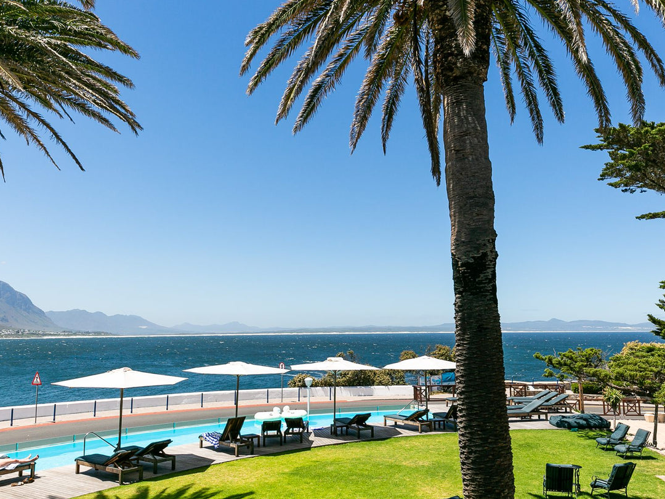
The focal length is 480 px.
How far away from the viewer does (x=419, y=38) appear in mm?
9776

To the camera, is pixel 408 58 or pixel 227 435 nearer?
pixel 408 58

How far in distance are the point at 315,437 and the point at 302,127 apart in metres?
10.3

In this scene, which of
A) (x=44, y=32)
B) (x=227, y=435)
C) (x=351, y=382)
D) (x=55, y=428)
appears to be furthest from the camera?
(x=351, y=382)

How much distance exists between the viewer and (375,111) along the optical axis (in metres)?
13.4

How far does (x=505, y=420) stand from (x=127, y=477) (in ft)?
29.7

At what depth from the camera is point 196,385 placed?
71081mm

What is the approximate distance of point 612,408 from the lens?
2103 cm

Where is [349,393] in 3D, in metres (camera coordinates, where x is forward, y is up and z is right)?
(26.36, -7.89, 0.96)

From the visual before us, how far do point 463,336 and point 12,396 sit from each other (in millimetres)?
63103

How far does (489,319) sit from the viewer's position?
643 centimetres

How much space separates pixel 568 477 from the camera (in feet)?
32.2

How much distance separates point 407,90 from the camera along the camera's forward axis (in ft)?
39.2

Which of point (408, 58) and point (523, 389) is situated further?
point (523, 389)

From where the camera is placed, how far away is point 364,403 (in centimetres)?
2480

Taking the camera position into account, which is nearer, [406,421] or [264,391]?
[406,421]

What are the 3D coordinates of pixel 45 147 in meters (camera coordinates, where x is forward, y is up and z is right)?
(10.98, 2.25, -6.32)

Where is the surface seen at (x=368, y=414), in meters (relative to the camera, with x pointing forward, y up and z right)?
(16.11, -5.56, 1.23)

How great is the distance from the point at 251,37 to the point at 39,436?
50.3 feet

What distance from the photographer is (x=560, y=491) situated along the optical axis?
9.97 meters

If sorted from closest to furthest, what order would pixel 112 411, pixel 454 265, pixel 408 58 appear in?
pixel 454 265
pixel 408 58
pixel 112 411

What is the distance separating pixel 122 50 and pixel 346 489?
10.2 metres

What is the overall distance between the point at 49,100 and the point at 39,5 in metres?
2.20
